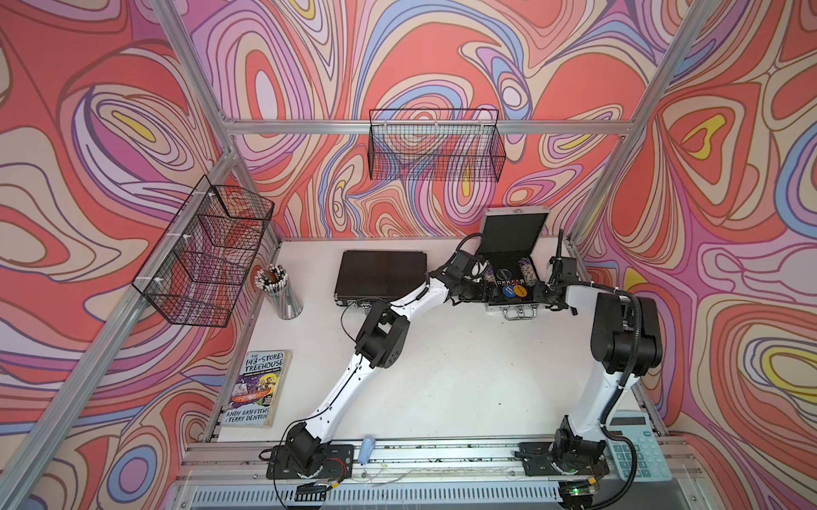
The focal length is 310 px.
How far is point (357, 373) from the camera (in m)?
0.668
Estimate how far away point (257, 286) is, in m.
0.863
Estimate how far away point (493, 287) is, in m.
0.932
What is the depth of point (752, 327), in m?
0.613
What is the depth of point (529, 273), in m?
1.063
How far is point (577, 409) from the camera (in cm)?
65.7
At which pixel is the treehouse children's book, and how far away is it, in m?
(259, 387), 0.834 m
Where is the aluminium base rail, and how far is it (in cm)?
(485, 468), 74.2 cm
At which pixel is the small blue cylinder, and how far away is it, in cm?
(368, 443), 74.1 cm
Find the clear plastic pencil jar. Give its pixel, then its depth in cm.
(271, 278), 91.1 cm
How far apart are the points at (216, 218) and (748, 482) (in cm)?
128.9
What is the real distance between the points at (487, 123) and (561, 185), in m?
0.379
